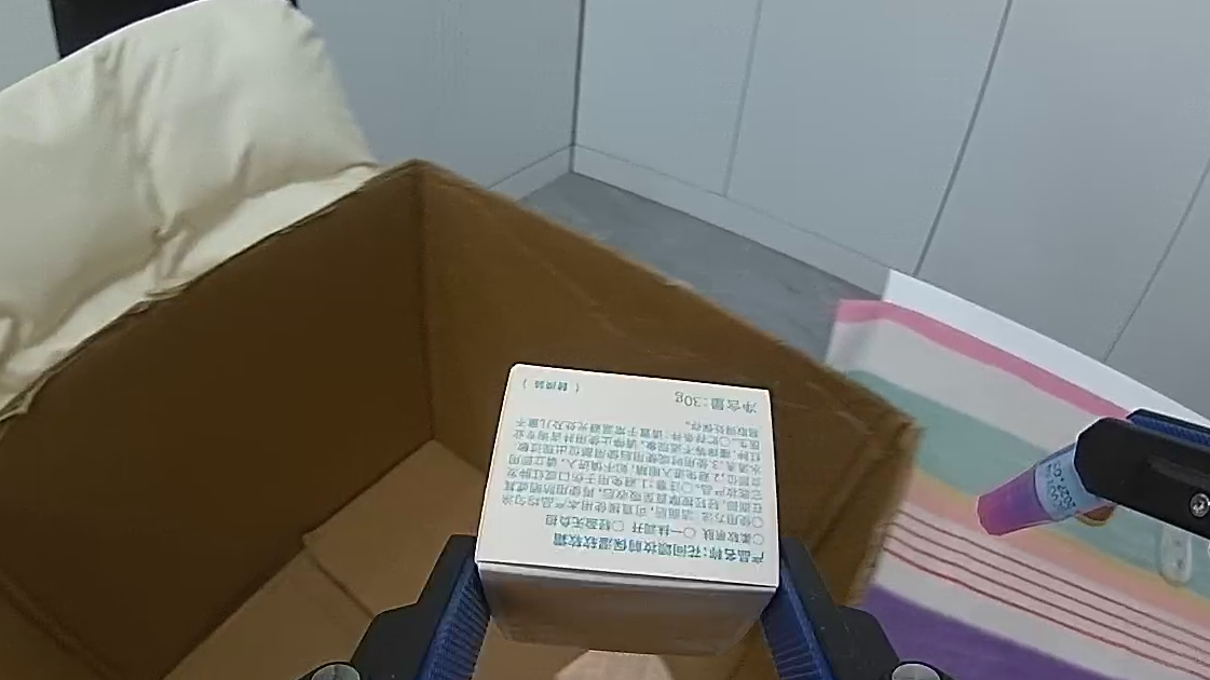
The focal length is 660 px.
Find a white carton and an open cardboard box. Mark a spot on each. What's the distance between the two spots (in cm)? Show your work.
White carton: pixel (633, 491), depth ≈ 11.4 cm
Open cardboard box: pixel (213, 412), depth ≈ 27.6 cm
Gap across the image ≈ 19.8 cm
Depth gap = 27.6 - 11.4 = 16.2 cm
Straight-line distance = sqrt(gap across the image^2 + depth gap^2) = sqrt(19.8^2 + 16.2^2) = 25.6 cm
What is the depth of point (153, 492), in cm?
25.8
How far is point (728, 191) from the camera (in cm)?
146.9
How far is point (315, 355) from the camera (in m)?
0.32
